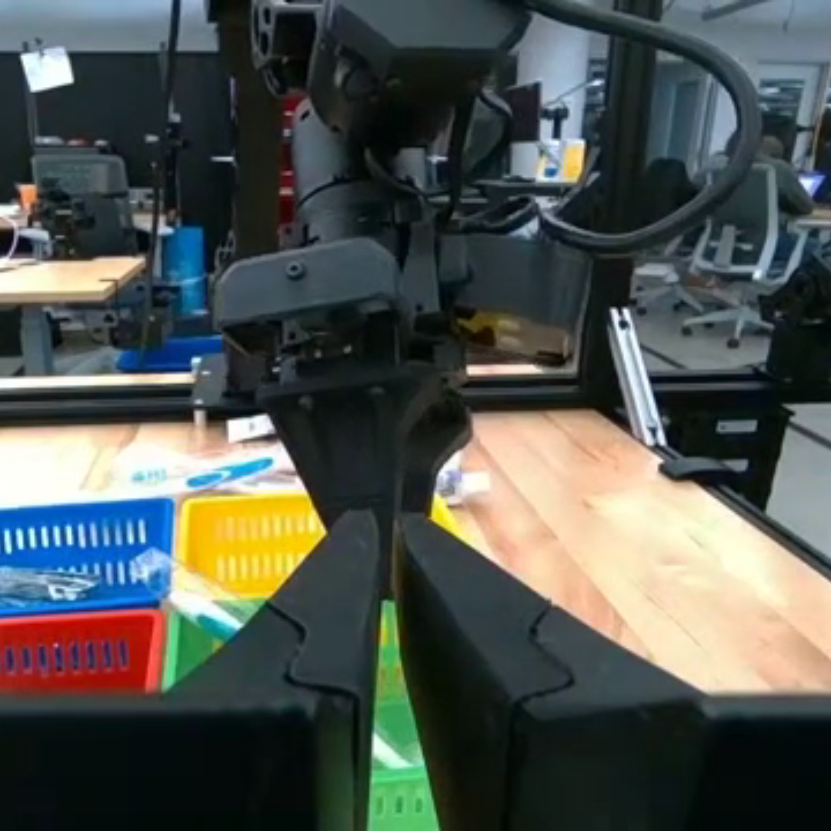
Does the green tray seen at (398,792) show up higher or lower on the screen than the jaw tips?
lower
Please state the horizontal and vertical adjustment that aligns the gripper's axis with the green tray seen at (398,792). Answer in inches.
0.6 to the right and 5.8 down
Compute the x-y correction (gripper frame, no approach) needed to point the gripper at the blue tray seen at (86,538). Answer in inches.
5.7 to the left and 5.9 down
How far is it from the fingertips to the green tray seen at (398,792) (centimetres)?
17.6
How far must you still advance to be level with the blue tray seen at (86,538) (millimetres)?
281
